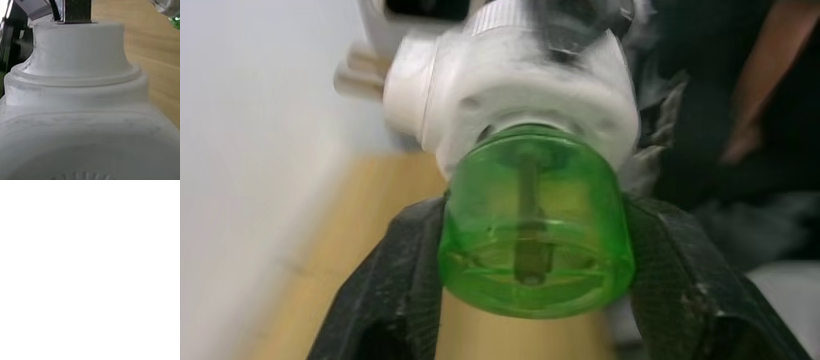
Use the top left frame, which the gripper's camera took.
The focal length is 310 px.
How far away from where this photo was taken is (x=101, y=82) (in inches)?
2.76

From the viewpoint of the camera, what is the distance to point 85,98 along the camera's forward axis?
69 millimetres

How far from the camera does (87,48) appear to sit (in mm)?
70

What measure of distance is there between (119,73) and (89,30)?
1.2cm

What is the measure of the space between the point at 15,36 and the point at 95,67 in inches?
5.02

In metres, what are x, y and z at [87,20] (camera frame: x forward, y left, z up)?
(0.080, 0.001, 0.017)

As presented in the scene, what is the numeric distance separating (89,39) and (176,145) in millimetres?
30

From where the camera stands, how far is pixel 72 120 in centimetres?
6.6

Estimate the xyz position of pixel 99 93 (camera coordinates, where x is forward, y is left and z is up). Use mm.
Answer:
(69, -2, -1)

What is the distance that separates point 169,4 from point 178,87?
96 millimetres

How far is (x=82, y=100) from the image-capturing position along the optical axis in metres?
0.069

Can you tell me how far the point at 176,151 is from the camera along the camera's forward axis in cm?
7.0

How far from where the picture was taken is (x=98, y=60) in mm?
71

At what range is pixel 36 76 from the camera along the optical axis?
0.236 ft

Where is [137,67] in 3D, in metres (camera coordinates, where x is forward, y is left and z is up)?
(0.078, -0.011, 0.005)

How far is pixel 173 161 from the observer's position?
7.0cm
